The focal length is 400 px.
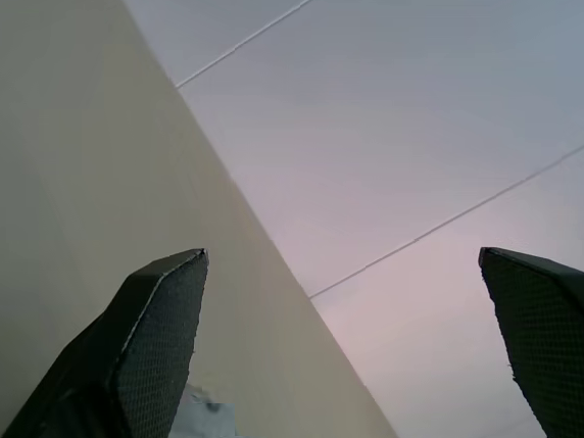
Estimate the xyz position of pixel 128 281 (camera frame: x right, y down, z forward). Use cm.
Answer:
(-3.1, 1.2, 7.7)

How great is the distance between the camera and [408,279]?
28.07 inches

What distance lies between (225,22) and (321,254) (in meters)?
0.385

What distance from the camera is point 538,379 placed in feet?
0.250

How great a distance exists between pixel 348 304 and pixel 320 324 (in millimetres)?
63

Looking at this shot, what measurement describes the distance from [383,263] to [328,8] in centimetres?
41.5

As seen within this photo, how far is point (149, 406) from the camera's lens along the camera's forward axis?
0.066 m

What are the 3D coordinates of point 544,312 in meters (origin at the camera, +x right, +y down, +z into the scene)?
(0.048, 0.018, 0.074)

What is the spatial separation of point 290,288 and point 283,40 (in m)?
0.378

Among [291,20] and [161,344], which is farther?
[291,20]

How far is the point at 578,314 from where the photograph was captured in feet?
0.214

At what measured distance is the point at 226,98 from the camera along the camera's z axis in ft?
1.908

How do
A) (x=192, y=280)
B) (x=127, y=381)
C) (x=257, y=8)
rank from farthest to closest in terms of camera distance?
(x=257, y=8) > (x=192, y=280) > (x=127, y=381)

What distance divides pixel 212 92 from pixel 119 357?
56.4 cm

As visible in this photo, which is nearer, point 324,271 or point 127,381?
point 127,381

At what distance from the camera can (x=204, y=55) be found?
558mm

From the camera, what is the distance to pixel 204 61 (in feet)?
1.839

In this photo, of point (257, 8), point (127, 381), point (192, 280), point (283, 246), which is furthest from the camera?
point (283, 246)

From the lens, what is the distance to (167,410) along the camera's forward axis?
7.5 centimetres

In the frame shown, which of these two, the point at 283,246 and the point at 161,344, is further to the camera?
the point at 283,246

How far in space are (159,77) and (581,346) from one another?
59.1 centimetres

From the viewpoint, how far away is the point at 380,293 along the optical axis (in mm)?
722

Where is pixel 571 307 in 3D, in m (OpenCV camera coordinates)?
(0.048, 0.015, 0.067)
